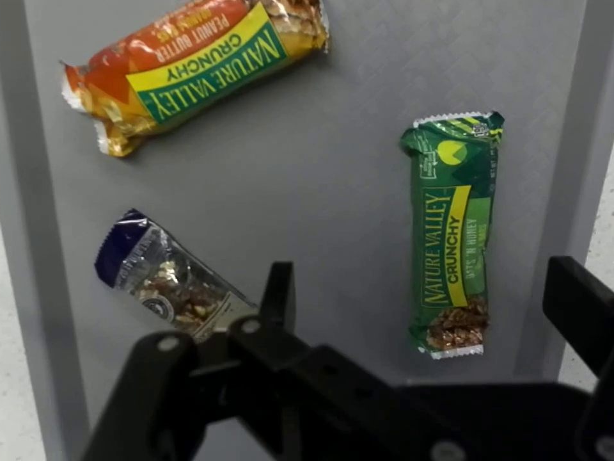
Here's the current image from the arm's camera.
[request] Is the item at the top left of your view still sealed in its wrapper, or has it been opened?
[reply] It looks still sealed in its wrapper.
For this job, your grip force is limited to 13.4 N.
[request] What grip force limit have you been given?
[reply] 13.4 N
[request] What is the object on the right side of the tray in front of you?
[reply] a green Nature Valley granola bar
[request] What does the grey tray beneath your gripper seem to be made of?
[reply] It seems to be made of plastic.
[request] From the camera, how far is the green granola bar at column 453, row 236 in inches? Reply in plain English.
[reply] It's about 9.1 inches away.
